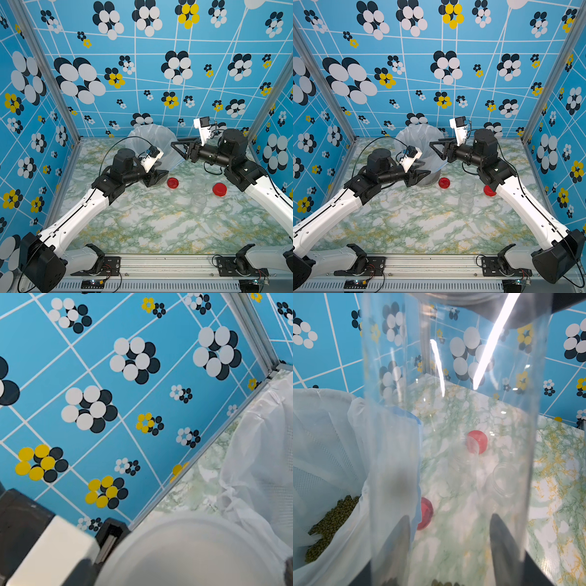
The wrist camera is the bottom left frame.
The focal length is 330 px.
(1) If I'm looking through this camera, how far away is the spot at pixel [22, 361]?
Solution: 637 millimeters.
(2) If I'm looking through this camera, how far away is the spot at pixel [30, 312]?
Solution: 614 millimeters.
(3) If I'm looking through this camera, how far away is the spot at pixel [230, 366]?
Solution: 834 millimeters.
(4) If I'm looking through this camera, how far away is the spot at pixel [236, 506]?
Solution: 283 millimeters.
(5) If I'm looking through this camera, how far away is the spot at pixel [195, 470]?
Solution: 759 millimeters.
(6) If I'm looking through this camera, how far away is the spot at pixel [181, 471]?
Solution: 812 millimeters.
